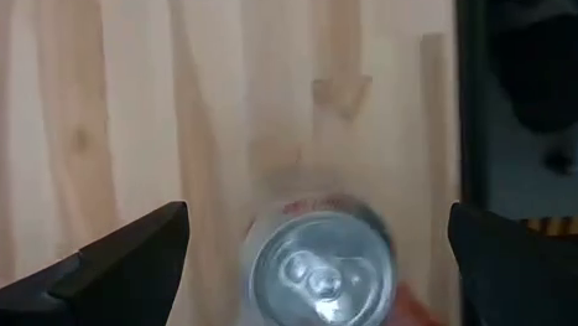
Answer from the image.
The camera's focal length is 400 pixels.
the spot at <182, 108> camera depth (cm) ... 26
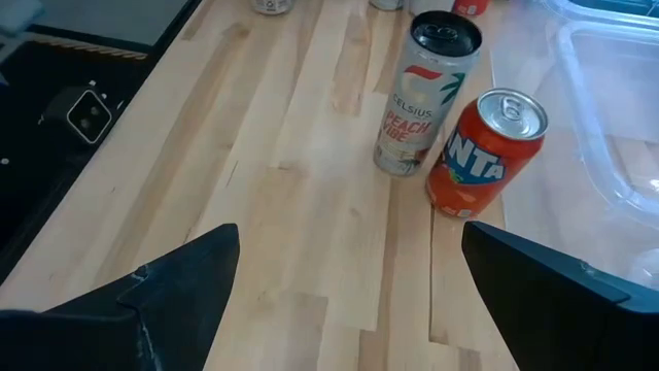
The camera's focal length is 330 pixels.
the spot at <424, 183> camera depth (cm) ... 36
